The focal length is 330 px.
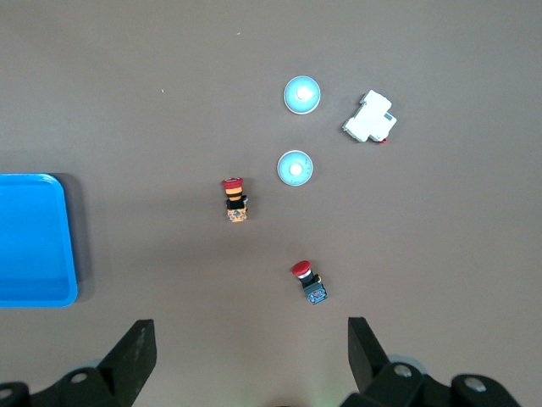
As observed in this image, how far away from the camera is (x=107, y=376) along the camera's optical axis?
112 millimetres

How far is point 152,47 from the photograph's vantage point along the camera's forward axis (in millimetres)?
572

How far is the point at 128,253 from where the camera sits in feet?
2.113

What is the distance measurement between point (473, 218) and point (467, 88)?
9.19 inches

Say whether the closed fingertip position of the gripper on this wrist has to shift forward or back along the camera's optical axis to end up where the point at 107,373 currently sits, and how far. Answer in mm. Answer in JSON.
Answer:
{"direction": "back", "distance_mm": 52}

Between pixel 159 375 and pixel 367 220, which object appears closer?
pixel 367 220

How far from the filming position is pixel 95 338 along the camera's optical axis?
2.240 feet

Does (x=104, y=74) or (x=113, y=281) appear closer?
(x=104, y=74)

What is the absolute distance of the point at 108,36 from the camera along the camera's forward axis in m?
0.571

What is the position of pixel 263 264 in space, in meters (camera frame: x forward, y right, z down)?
(0.638, -0.018, 0.117)

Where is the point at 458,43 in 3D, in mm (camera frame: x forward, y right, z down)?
(551, 315, -274)

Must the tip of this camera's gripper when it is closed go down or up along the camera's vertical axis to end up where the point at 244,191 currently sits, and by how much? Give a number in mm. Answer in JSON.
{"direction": "up", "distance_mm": 85}

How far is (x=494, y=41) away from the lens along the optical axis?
548mm

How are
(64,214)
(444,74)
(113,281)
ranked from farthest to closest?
1. (113,281)
2. (64,214)
3. (444,74)

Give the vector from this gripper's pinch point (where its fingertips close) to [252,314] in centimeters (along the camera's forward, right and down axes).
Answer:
(49.4, -3.0, 16.0)

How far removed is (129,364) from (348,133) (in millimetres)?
536

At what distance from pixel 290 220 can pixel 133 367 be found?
0.504 m

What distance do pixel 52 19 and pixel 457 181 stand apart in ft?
2.550

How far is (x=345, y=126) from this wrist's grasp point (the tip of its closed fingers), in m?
0.454

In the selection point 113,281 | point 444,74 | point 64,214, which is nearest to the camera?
point 444,74

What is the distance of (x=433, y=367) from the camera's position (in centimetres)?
66.4

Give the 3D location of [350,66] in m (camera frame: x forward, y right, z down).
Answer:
(0.567, 0.134, -0.240)

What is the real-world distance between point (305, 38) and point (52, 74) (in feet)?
1.498

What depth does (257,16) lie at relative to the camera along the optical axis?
1.829 feet

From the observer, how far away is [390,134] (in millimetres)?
584

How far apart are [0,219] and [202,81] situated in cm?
48.0
